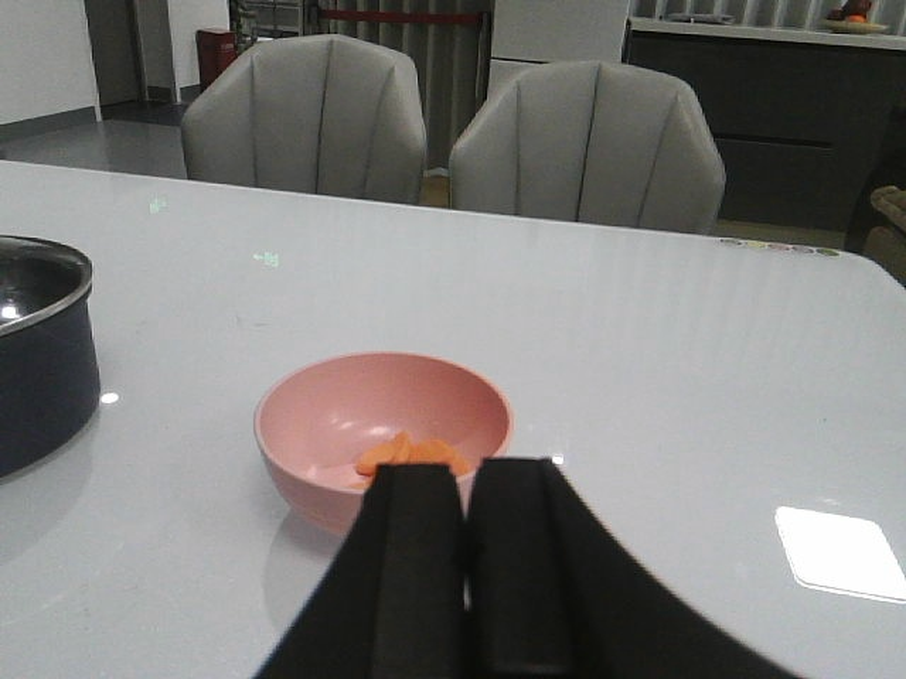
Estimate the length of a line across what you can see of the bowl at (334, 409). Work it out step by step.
Physical size ≈ 13.9 cm
Opposite edges: (265, 463), (507, 403)
Size in pixels = √((507 − 265)² + (463 − 403)²) = 249 px
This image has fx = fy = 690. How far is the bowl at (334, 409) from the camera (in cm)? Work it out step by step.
Distance = focal length × physical size / size in pixels = 690 × 13.9 / 249 = 38.5 cm
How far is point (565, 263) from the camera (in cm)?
76.5
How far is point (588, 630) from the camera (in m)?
0.078
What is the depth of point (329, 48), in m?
1.376
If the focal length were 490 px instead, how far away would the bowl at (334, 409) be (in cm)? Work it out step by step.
Distance = focal length × physical size / size in pixels = 490 × 13.9 / 249 = 27.4 cm
